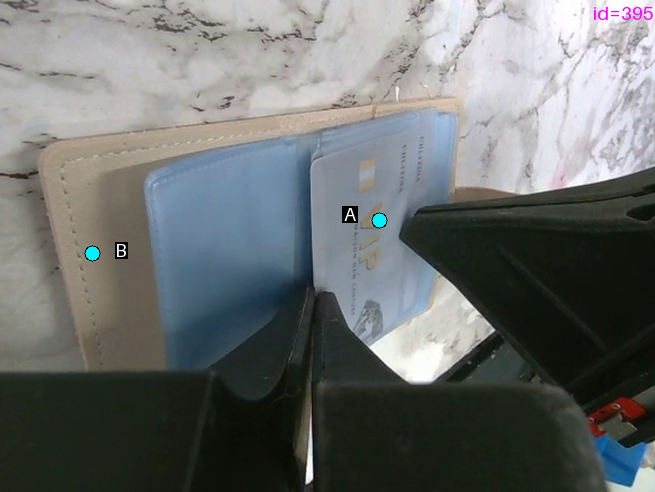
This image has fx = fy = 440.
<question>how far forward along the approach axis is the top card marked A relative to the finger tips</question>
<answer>30 mm</answer>
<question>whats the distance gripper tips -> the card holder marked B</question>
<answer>71 mm</answer>
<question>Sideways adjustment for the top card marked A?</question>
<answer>24 mm to the right</answer>
